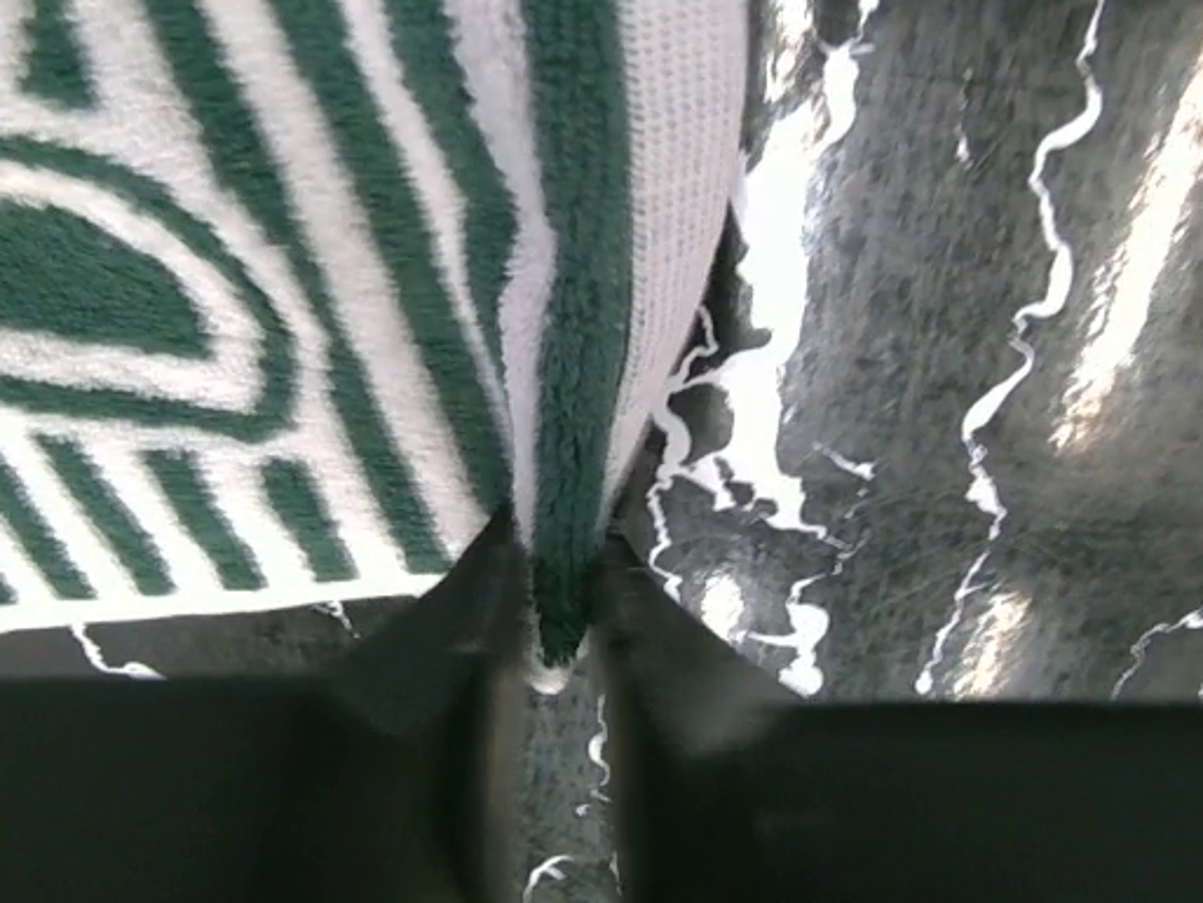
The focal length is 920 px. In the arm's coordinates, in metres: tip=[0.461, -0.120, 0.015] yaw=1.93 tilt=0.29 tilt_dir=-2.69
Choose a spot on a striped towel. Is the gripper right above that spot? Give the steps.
Striped towel: at (275, 181)
Spot straight below the gripper: (561, 530)
Gap right in the picture ≈ -0.037 m
Gap up in the picture ≈ 0.059 m
Picture right, in the arm's axes = (cos(yaw), sin(yaw)) = (cos(1.93), sin(1.93)) = (-0.352, 0.936)
Picture up, in the arm's axes = (-sin(yaw), cos(yaw)) = (-0.936, -0.352)
Move = gap right · picture right + gap up · picture up = -0.037 · (-0.352, 0.936) + 0.059 · (-0.936, -0.352) = (-0.042, -0.055) m
Goal = tip + move = (0.461, -0.120) + (-0.042, -0.055) = (0.419, -0.175) m
Distance to move = √((-0.042)² + (-0.055)²) = 0.069 m
Lined up (within 0.02 m)? 0.069 ≥ 0.02, so no
